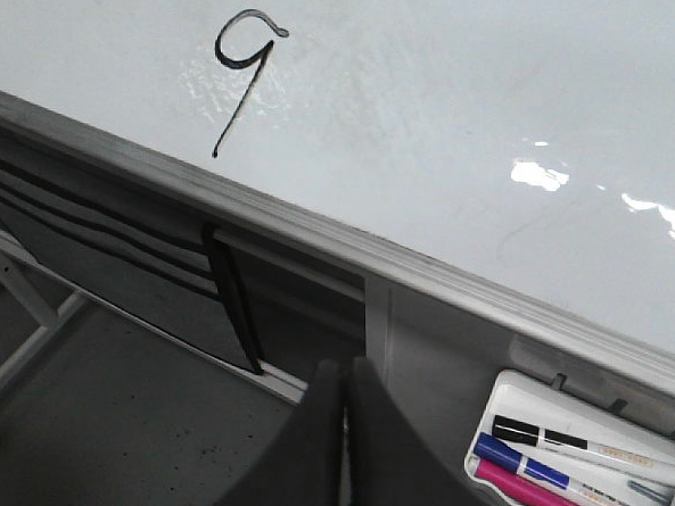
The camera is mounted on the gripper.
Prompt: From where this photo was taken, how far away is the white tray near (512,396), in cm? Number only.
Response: 40.3

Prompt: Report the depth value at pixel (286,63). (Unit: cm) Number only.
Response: 31.5

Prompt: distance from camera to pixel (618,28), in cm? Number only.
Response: 24.6

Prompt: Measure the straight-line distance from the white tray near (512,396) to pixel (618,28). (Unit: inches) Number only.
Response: 10.1

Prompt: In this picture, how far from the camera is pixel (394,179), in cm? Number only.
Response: 30.1

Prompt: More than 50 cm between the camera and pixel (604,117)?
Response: no

